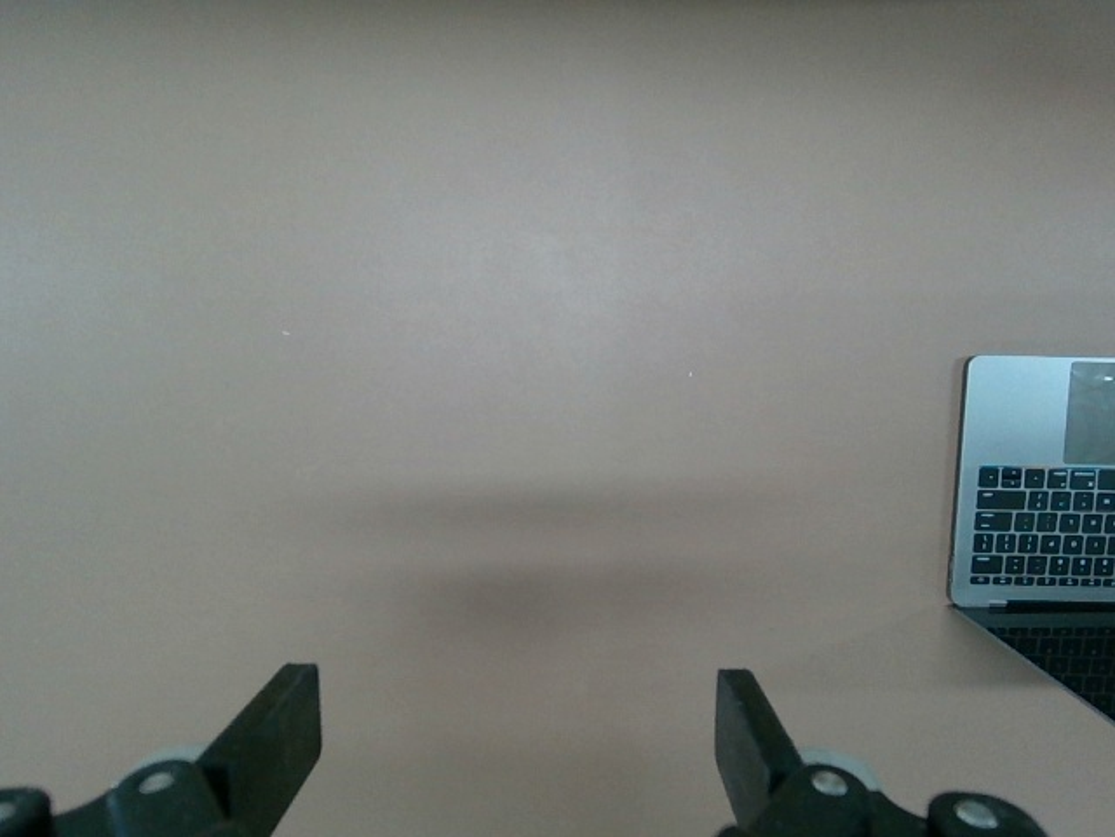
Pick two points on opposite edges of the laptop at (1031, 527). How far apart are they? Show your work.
True span ≈ 23.9 cm
Edges: (1031, 356), (1031, 661)
Span in the image = 661 - 356 = 305 px
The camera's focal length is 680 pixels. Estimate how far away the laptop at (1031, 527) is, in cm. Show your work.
Distance = focal length · true span / span in the image = 680 · 23.9 / 305 = 53.3 cm
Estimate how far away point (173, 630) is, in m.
0.567
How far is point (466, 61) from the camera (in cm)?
52.6
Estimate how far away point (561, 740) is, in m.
0.578
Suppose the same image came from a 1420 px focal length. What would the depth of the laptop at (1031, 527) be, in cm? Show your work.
Distance = focal length · true span / span in the image = 1420 · 23.9 / 305 = 111.3 cm
